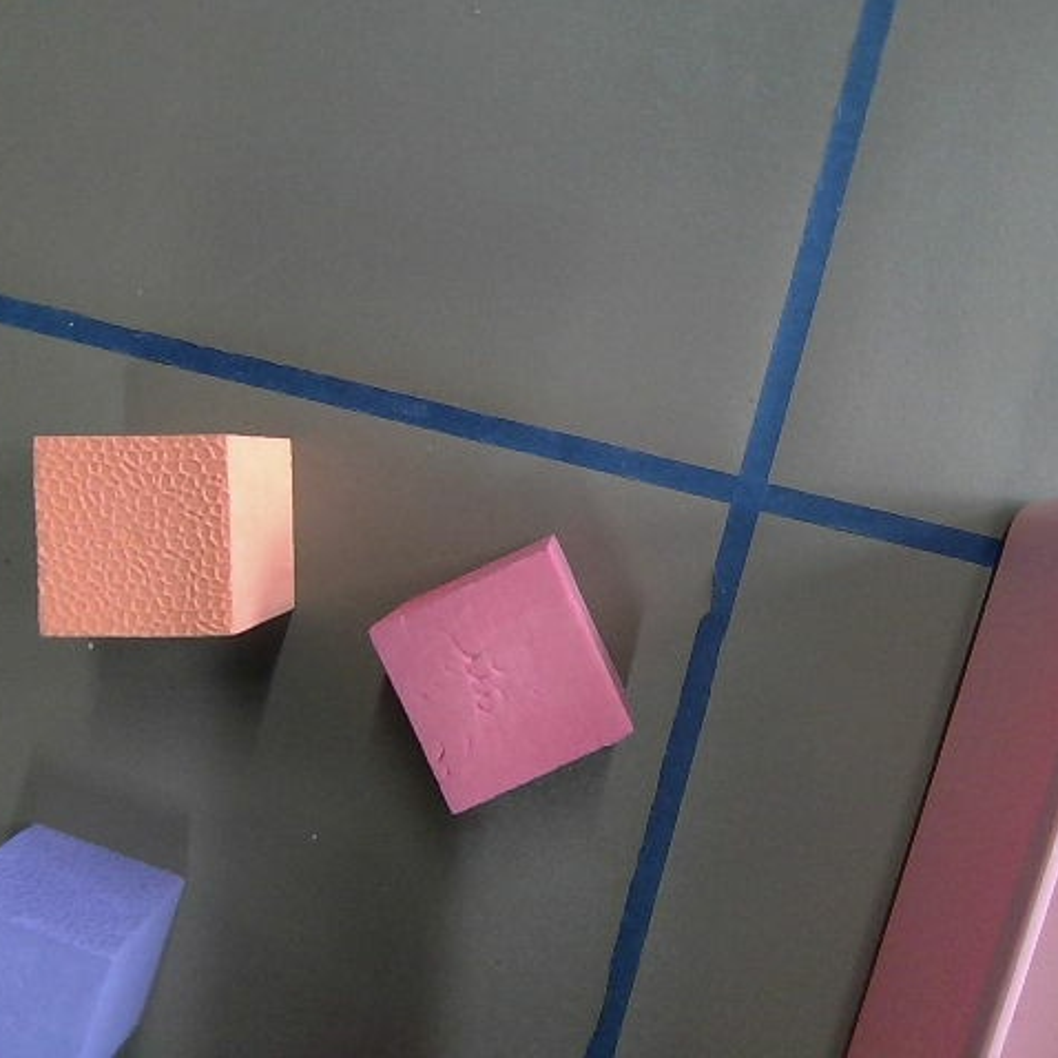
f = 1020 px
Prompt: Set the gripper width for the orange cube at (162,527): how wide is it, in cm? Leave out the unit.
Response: 7.9

